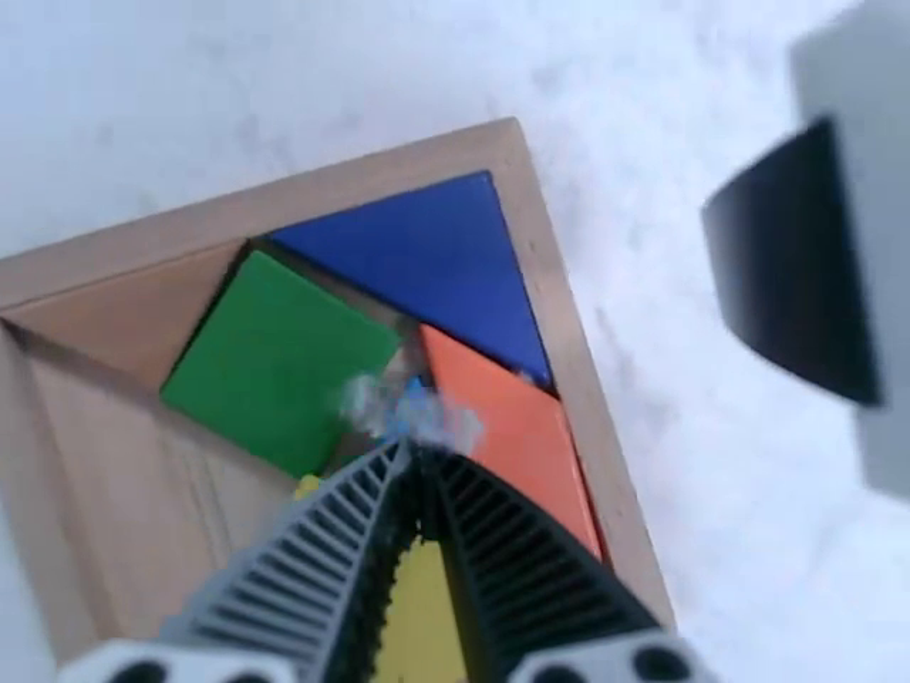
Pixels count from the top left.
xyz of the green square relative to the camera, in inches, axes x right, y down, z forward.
(-1.3, 0.2, 4.7)
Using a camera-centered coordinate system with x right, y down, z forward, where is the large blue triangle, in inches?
(-0.1, -0.6, 4.9)
